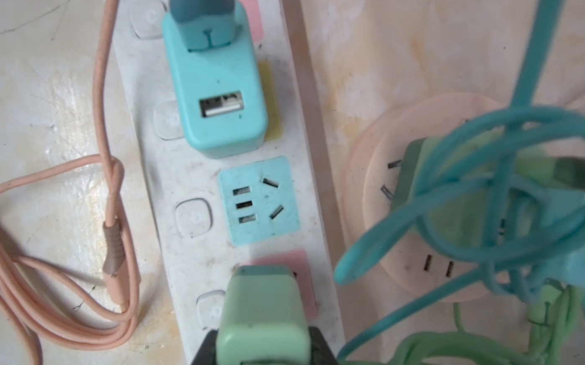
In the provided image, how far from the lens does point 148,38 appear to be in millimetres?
117

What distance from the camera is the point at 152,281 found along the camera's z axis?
152 millimetres

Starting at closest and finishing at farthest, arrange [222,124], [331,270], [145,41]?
[222,124]
[145,41]
[331,270]

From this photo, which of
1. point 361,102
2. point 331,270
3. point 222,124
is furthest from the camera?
point 361,102

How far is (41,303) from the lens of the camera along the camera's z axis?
13.5 cm

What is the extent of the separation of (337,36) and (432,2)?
61mm

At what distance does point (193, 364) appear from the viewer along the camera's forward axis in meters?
0.073

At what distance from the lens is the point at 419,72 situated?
17.6 centimetres

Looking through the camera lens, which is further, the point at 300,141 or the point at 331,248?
the point at 331,248

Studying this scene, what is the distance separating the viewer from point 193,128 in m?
0.080

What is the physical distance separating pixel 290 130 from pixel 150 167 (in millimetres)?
66

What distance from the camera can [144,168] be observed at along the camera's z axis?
12.0 centimetres

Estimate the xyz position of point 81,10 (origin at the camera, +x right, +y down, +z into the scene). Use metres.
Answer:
(-0.111, -0.084, 0.136)

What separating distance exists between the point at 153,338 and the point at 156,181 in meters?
0.092

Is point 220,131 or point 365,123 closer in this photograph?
point 220,131

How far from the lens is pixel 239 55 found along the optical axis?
0.081 meters

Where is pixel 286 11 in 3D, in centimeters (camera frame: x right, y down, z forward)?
(-0.4, -9.0, 15.8)

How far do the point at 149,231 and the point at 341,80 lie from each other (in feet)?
0.448

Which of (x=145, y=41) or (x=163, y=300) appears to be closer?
(x=145, y=41)

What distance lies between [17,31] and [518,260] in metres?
0.228

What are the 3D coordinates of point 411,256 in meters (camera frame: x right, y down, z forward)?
(0.058, 0.035, 0.149)

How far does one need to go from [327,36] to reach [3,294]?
222 mm

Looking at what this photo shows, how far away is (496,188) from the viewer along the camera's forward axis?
0.077 metres
